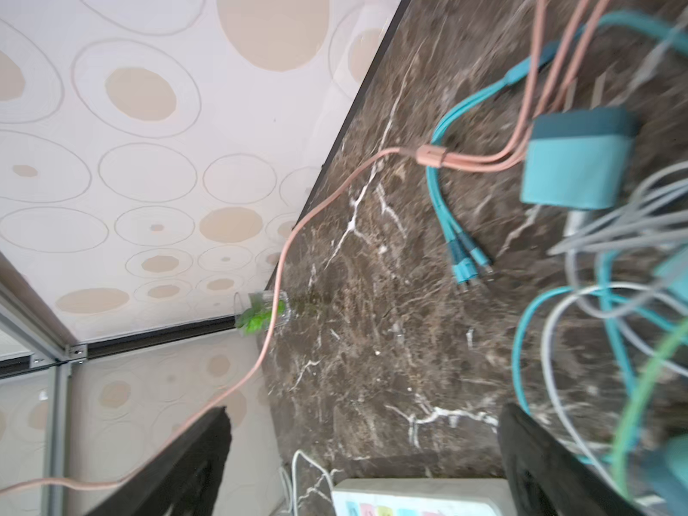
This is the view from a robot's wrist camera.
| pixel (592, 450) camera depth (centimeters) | 16.2 |
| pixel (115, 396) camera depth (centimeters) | 72.6 |
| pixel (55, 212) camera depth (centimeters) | 39.7 |
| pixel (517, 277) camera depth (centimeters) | 19.3 |
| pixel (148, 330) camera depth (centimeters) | 78.5 |
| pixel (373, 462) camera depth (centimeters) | 37.0 |
